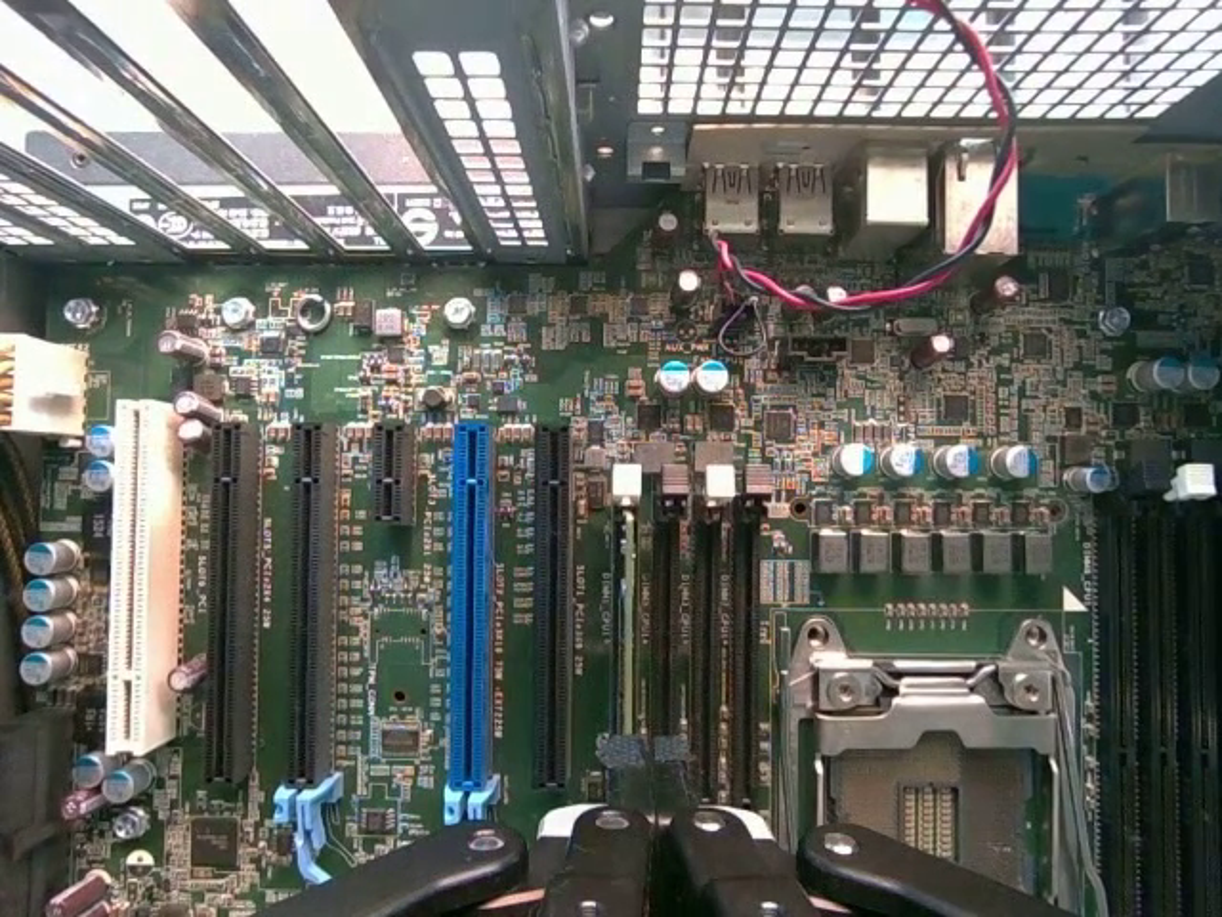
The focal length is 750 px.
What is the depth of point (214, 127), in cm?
12.8
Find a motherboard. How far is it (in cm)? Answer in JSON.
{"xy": [506, 545], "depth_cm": 19.5}
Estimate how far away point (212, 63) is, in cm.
10.8
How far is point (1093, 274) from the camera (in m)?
0.197
